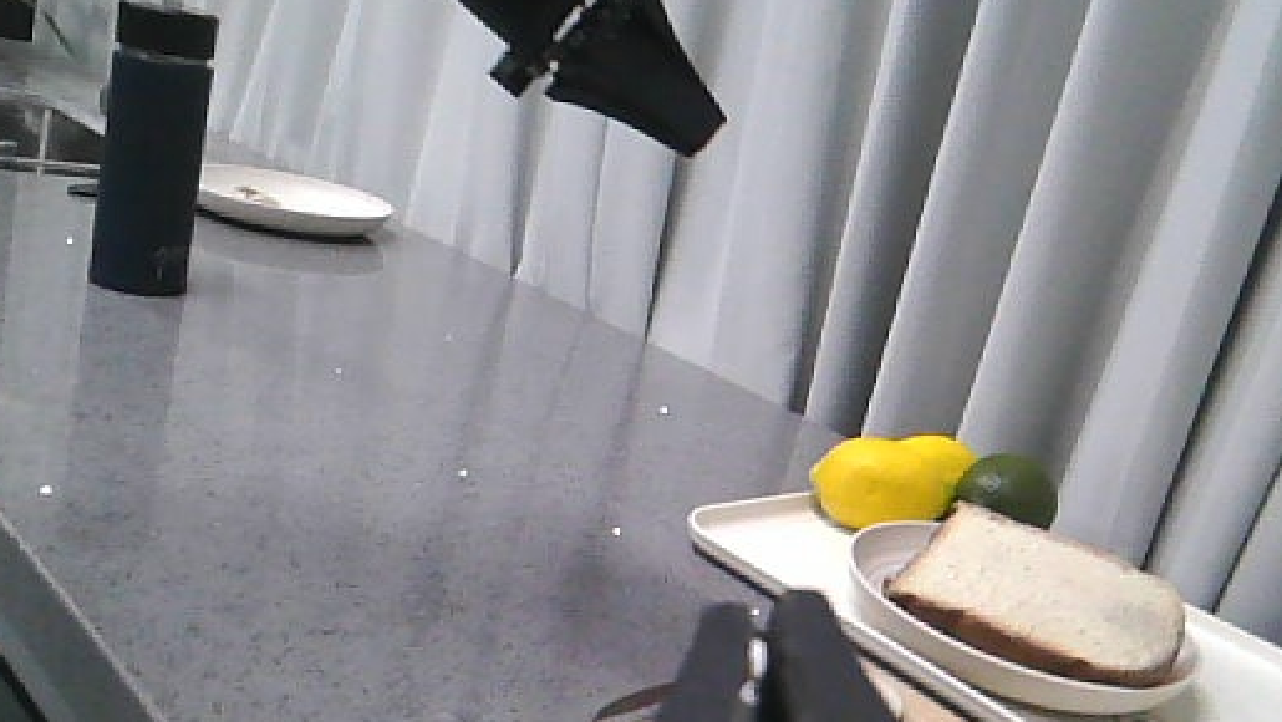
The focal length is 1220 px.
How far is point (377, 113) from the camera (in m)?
1.532
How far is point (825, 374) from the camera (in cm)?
107.2
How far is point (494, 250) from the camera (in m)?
1.370
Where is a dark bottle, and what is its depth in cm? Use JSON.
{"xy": [153, 148], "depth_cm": 91.7}
